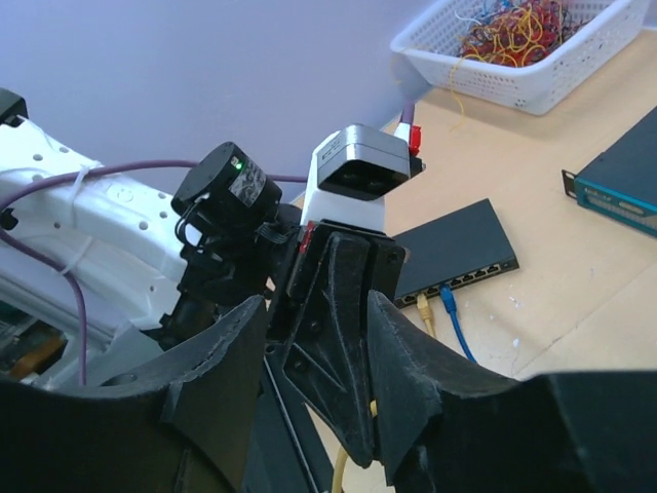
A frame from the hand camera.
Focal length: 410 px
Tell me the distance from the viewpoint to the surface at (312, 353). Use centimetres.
24.5
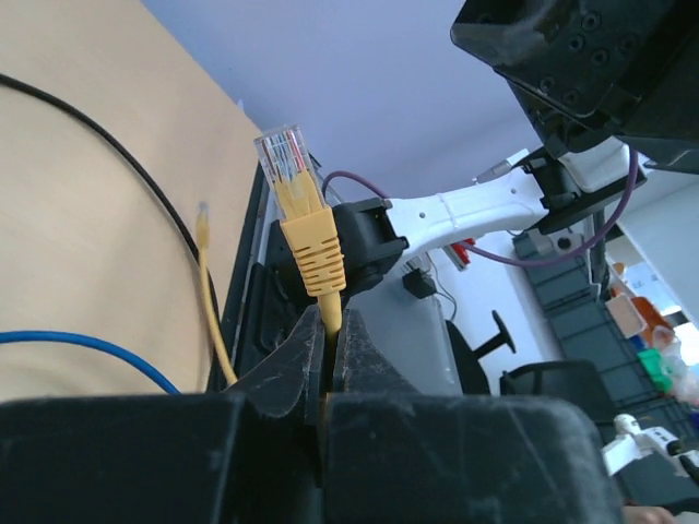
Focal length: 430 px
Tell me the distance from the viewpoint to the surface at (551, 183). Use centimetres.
48.0
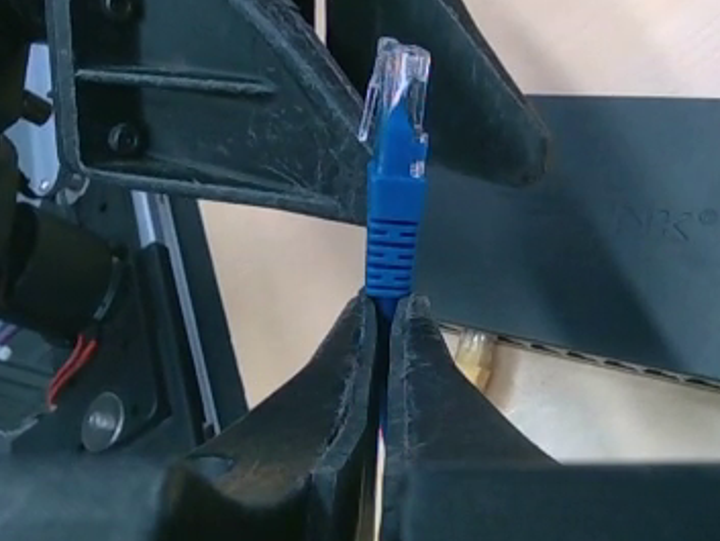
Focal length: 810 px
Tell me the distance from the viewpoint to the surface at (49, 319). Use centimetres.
43.4
